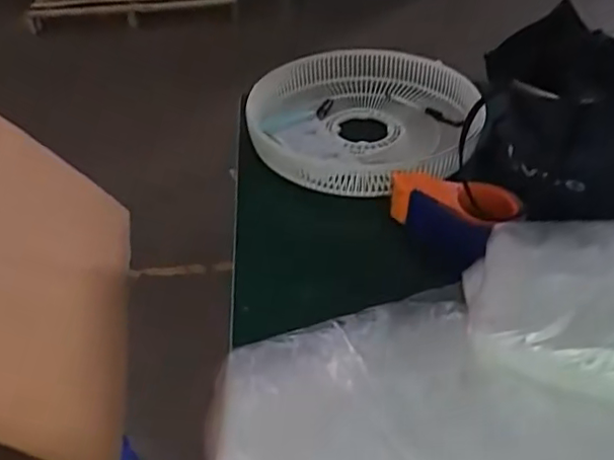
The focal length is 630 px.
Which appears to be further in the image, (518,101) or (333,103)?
(333,103)

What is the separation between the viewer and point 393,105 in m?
1.057

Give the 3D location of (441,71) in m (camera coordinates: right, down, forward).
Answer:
(0.224, -0.265, 1.046)

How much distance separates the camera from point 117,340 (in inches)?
29.17

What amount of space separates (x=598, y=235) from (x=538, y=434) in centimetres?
22.9

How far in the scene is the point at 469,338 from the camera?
607mm

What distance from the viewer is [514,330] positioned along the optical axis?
59.4 cm

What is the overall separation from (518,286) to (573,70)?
0.386 meters

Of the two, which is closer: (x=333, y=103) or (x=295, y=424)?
(x=295, y=424)

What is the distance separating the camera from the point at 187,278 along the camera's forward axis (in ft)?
6.104

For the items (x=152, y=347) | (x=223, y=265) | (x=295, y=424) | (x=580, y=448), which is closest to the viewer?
(x=580, y=448)

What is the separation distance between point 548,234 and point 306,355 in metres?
0.285

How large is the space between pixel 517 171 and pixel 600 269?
9.14 inches

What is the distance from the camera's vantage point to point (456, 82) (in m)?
1.028

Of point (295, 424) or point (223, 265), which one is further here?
point (223, 265)

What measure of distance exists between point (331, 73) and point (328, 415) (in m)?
0.679

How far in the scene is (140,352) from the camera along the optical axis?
200.1 centimetres

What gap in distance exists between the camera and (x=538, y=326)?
23.38 inches

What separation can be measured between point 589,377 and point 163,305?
5.027 ft

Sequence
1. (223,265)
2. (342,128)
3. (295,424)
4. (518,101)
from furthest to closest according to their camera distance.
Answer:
(223,265)
(342,128)
(518,101)
(295,424)

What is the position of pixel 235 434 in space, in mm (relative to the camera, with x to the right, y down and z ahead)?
(-66, 190, 582)

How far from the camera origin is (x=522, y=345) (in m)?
0.591

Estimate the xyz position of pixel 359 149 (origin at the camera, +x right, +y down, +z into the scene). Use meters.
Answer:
(0.080, -0.124, 0.961)
